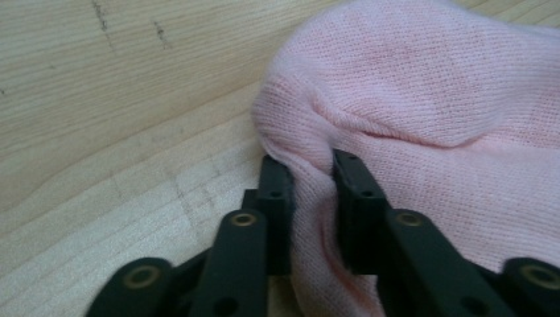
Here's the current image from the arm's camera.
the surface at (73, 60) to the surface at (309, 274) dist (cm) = 12.7
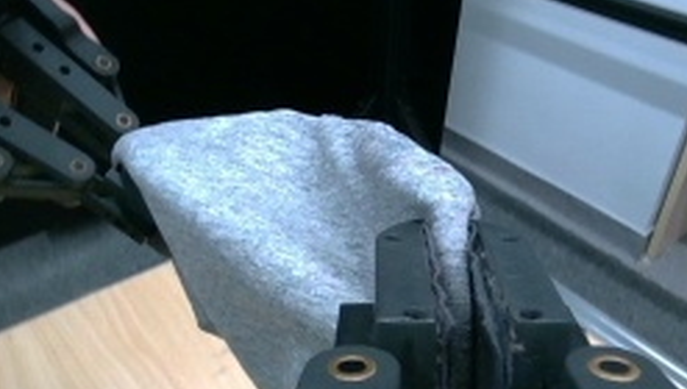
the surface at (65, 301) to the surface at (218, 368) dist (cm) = 110.2
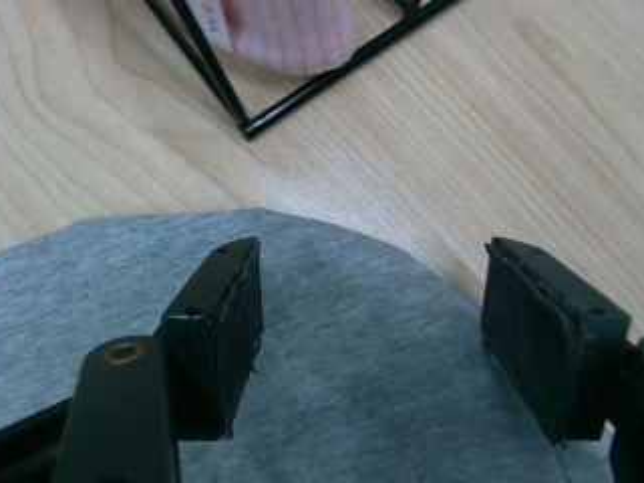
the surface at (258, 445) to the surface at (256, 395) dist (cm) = 1.2
